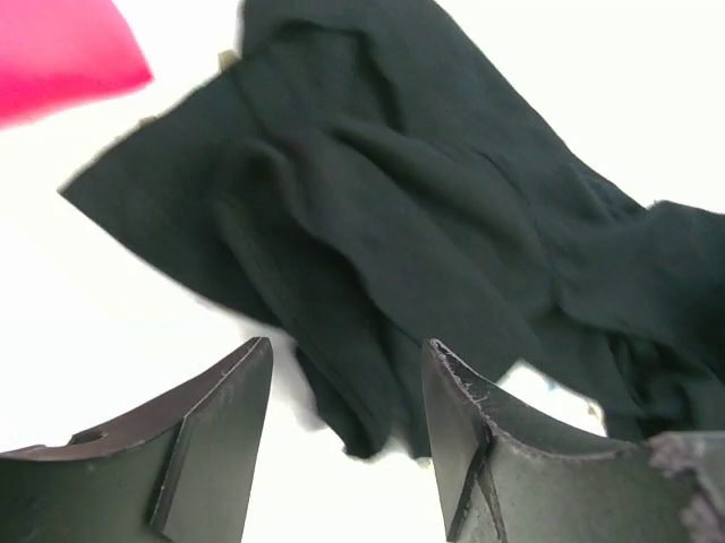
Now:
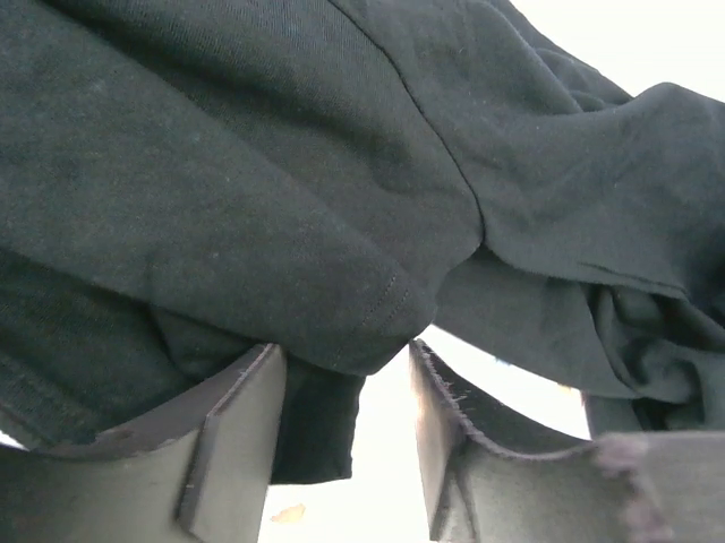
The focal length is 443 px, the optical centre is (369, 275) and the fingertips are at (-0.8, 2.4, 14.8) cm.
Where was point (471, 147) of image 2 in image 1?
[555, 243]
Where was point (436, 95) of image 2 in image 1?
[541, 208]
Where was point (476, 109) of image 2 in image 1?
[559, 219]
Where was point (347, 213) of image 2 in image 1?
[487, 276]
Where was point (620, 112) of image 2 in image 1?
[640, 219]
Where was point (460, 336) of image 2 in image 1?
[533, 363]
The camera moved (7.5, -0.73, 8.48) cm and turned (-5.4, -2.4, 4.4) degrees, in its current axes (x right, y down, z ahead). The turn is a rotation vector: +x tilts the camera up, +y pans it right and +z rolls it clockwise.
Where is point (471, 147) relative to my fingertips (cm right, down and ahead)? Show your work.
In image 1: (555, 243)
Lens distortion: small
Corrected for the turn = (555, 243) rotated by (5.4, 2.4, -4.4) degrees = (575, 184)
Parallax in x = 575 - 471 = 104 px
Pixels from centre = 575 - 369 = 206 px
Depth = (focal length * move right - pixels from centre * move ahead) / parallax = (443 * 7.5 - 206 * 8.48) / 104 = (3322.5 - 1746.88) / 104 = 1575.62 / 104 = 15.2 cm
Right of the camera = (x - centre x) * depth / focal length = (471 - 369) * 15.2 / 443 = 3.5 cm
Down from the camera = (y - centre y) * depth / focal length = (147 - 275) * 15.2 / 443 = -4.4 cm
Offset = (right, down, depth) - fingertips = (3.5, -4.4, 15.2) - (-0.8, 2.4, 14.8) = (4.3, -6.8, 0.4) cm
Between the fingers? no
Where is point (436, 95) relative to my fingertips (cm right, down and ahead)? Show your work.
In image 1: (541, 208)
Lens distortion: small
Corrected for the turn = (541, 208) rotated by (5.4, 2.4, -4.4) degrees = (559, 149)
Parallax in x = 559 - 436 = 123 px
Pixels from centre = 559 - 369 = 190 px
Depth = (focal length * move right - pixels from centre * move ahead) / parallax = (443 * 7.5 - 190 * 8.48) / 123 = (3322.5 - 1611.2) / 123 = 1711.3 / 123 = 13.9 cm
Right of the camera = (x - centre x) * depth / focal length = (436 - 369) * 13.9 / 443 = 2.1 cm
Down from the camera = (y - centre y) * depth / focal length = (95 - 275) * 13.9 / 443 = -5.6 cm
Offset = (right, down, depth) - fingertips = (2.1, -5.6, 13.9) - (-0.8, 2.4, 14.8) = (2.9, -8.0, -0.9) cm
Between the fingers? no
